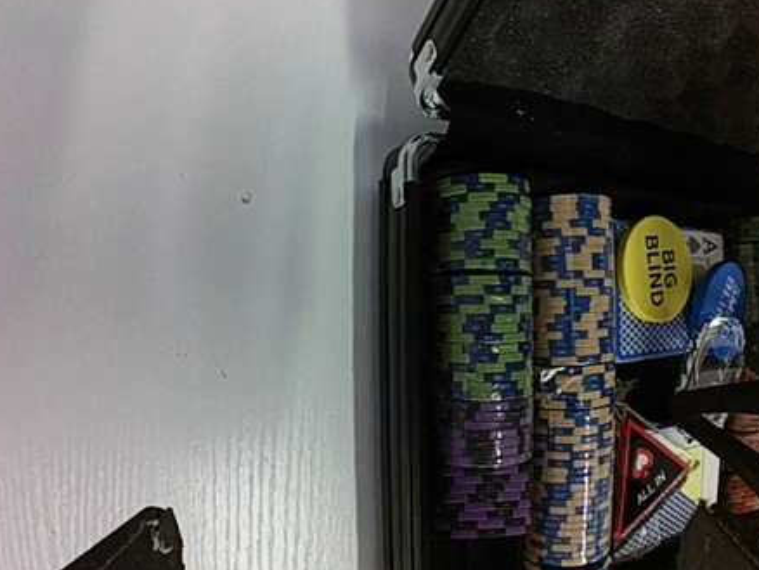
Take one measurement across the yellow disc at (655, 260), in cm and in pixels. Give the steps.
Physical size ~ 4.8 cm
Edges: (655, 217), (655, 321)
Size in the image = 321 - 217 = 104 px
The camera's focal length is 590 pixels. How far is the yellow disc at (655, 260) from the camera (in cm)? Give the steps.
Depth = focal length * physical size / size in the image = 590 * 4.8 / 104 = 27.2 cm
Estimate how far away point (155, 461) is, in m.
0.185
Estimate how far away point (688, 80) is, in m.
0.241
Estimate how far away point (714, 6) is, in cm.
20.6
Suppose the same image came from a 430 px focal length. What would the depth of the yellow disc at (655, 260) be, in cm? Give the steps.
Depth = focal length * physical size / size in the image = 430 * 4.8 / 104 = 19.8 cm
